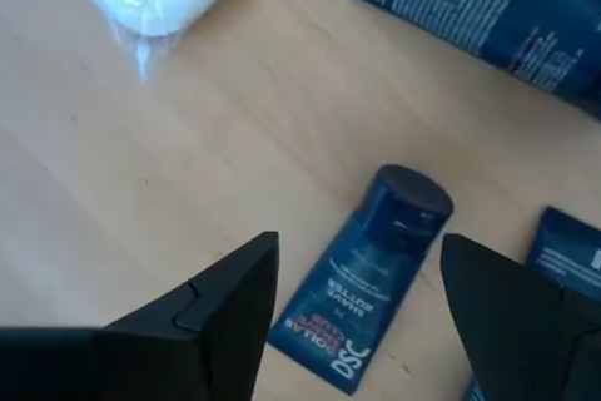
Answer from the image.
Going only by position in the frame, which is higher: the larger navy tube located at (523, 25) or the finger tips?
the larger navy tube located at (523, 25)

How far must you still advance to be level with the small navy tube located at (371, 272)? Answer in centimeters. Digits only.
2.5

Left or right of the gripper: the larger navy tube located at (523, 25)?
right

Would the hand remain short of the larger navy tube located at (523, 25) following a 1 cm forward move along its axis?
yes

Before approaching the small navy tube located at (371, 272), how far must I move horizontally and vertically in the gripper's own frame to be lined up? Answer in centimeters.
0.7 right and 2.3 down

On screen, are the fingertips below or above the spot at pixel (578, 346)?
above

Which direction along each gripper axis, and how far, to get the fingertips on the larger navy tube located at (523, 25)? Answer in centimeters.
4.6 right, 5.7 up and 2.4 forward

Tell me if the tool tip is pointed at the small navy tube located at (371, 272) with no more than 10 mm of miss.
no

